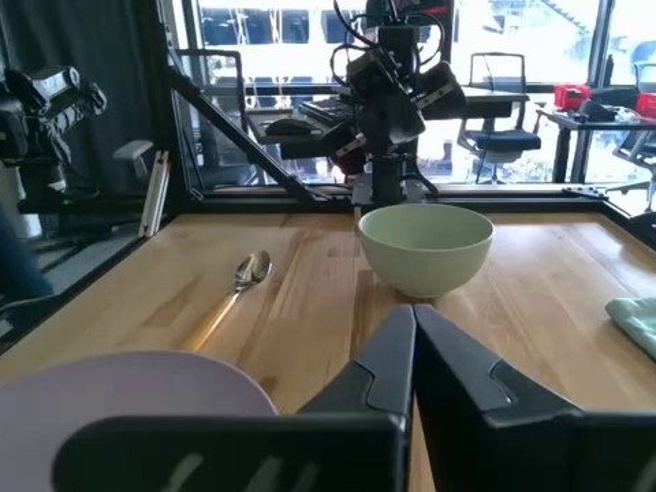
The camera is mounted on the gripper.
point (x=422, y=448) z distance from camera - 0.309 meters.
viewer distance to point (x=315, y=138) - 0.609 meters.
point (x=603, y=64) → point (x=422, y=448) length - 4.071 meters.
measured depth of point (x=432, y=239) - 0.540 meters.
point (x=603, y=64)/point (x=216, y=70) farther from lens - Point (x=603, y=64).
point (x=574, y=29) z distance from camera - 3.309 meters.
sensor-to-point (x=480, y=391) distance - 0.063 meters.
distance from point (x=432, y=239) to point (x=574, y=29) - 3.718 meters.
